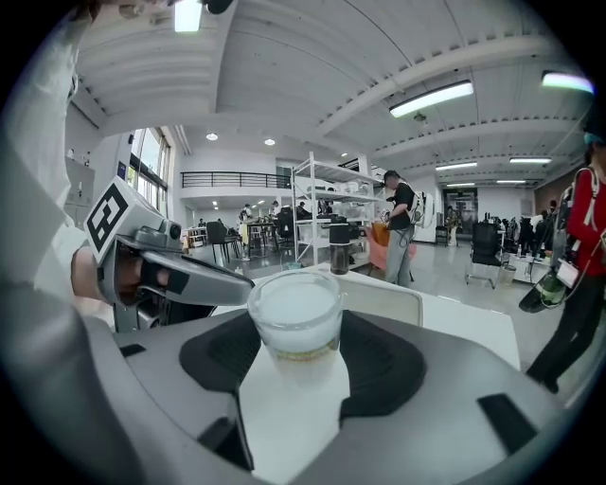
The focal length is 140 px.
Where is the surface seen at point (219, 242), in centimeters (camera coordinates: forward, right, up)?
(245.7, -156.1, -1.7)

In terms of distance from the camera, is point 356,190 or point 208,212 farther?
point 208,212

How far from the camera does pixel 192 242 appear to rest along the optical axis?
5.108m

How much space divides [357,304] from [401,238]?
1.582 m

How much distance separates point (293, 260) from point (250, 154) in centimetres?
722.9

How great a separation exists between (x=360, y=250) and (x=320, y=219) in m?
1.791

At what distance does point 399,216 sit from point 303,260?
170.6 cm

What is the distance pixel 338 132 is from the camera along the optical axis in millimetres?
2668

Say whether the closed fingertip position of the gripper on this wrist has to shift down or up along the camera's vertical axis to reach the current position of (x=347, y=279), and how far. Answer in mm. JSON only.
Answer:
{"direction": "down", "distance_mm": 103}

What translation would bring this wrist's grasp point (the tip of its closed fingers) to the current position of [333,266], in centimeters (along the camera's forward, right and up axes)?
(52.0, 14.6, -6.1)

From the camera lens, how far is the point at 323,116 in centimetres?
215.9

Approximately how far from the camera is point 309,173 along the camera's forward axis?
242.8cm

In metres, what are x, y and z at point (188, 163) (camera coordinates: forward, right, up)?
(5.795, -5.976, 4.086)

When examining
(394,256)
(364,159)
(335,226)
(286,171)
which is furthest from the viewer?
(286,171)

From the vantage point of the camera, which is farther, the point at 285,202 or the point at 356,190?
the point at 285,202

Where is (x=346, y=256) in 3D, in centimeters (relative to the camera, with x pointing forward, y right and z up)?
(60.9, 18.9, -6.6)

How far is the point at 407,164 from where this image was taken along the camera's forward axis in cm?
397.5

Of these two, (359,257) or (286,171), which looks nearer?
(359,257)

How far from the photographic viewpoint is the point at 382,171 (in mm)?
4434

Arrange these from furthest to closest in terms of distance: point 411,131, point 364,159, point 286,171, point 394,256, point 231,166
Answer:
point 286,171, point 231,166, point 364,159, point 411,131, point 394,256

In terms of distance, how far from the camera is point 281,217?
13.286 feet

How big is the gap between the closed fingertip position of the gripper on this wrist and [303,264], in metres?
2.427

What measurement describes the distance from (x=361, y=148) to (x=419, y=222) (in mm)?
2779

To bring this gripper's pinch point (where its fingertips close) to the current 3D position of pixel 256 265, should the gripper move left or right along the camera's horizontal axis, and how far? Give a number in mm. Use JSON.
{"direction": "left", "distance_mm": 890}

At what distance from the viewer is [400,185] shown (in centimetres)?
148.0

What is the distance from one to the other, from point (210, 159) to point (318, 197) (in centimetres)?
735.0

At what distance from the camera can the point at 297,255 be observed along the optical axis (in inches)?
102.09
